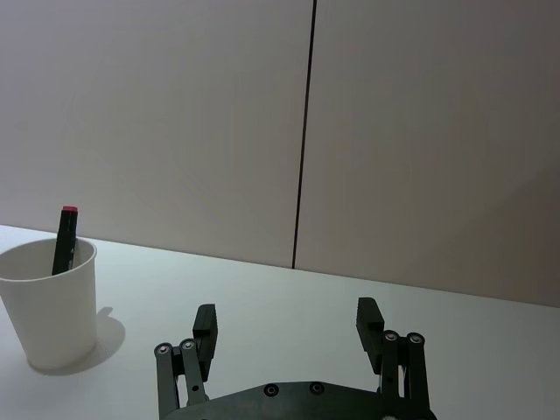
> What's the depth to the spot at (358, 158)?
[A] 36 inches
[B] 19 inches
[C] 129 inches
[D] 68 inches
B
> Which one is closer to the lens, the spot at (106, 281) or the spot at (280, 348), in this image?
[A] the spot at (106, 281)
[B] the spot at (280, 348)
B
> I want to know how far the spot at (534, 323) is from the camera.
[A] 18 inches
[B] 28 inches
A
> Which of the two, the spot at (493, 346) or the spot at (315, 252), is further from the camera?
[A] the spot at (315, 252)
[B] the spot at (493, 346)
A
